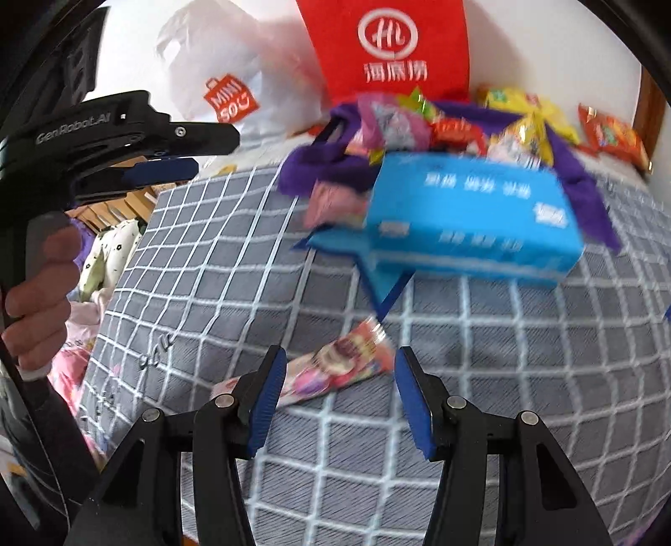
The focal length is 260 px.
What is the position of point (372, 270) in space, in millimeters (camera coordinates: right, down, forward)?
(26, -13, 207)

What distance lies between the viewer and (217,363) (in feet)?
0.609

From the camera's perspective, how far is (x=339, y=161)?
29.4 cm

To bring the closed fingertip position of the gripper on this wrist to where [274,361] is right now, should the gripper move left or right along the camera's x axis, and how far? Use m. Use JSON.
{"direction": "left", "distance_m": 0.028}

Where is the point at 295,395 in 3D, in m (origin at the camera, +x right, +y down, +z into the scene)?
(-0.028, 0.068, 0.150)

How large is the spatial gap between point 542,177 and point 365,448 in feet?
0.766

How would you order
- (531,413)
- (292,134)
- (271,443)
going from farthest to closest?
(292,134) > (271,443) > (531,413)

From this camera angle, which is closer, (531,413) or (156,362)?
(531,413)

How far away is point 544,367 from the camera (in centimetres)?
13.1

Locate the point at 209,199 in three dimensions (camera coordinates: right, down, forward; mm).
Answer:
(-192, -126, 328)

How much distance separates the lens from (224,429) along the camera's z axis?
6.2 cm

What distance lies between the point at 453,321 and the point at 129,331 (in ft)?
1.127

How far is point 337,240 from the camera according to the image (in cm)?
23.0

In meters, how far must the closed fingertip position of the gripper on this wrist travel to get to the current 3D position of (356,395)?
0.042

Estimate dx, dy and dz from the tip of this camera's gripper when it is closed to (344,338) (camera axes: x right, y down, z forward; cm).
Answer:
(0.1, -0.3, 3.4)

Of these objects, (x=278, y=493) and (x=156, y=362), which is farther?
(x=156, y=362)

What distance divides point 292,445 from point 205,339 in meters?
0.120

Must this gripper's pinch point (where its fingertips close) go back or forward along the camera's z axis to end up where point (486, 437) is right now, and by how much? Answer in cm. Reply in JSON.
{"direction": "back", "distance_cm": 7.1}

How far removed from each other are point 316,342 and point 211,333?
9.9 centimetres

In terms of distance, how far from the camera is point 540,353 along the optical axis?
5.38 inches

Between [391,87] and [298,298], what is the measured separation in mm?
348

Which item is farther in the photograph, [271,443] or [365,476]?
[271,443]

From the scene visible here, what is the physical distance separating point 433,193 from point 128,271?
422 mm

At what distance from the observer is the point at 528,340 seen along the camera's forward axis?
14.4cm

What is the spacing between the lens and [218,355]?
19.0 cm

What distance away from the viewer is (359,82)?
1.023ft

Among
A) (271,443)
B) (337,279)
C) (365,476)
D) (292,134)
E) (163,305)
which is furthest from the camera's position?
(292,134)
